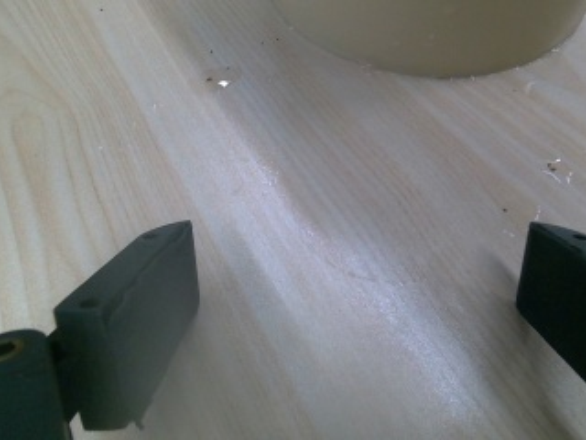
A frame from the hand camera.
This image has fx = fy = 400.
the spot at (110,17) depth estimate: 16.4 cm
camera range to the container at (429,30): 12.1 cm
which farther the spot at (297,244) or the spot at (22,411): the spot at (297,244)
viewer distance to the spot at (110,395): 6.0 cm
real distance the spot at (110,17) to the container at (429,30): 12.5 cm
